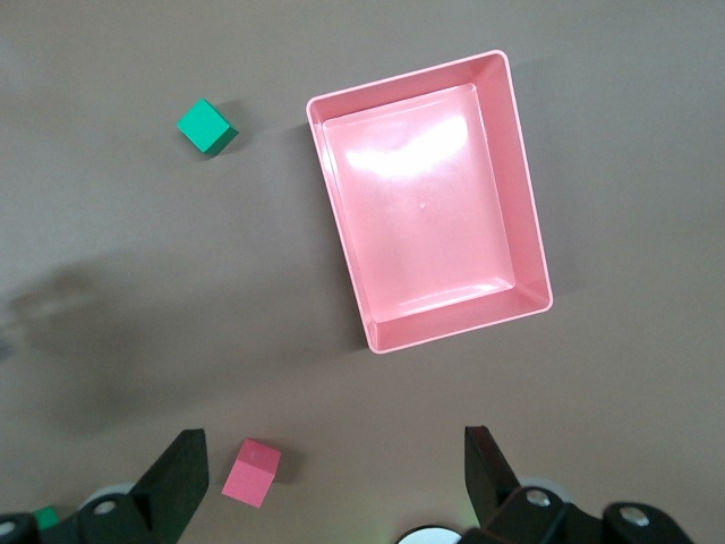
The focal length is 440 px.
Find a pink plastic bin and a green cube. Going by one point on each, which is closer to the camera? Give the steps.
Pink plastic bin: at (421, 152), depth: about 61.0 cm
Green cube: at (205, 125), depth: about 55.5 cm
Comparison: 55.5 < 61.0
Closer: green cube
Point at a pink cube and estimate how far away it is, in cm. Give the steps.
Location: (253, 473)
Edges: (233, 464), (270, 481)
Apparent span = sqrt((270 - 233)^2 + (481 - 464)^2) = 41 px
Physical span: about 5.9 cm
Depth = focal length * physical span / apparent span = 440 * 5.9 / 41 = 63.3 cm
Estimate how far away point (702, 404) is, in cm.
69.4
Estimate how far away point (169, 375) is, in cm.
65.9
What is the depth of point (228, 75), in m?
0.585
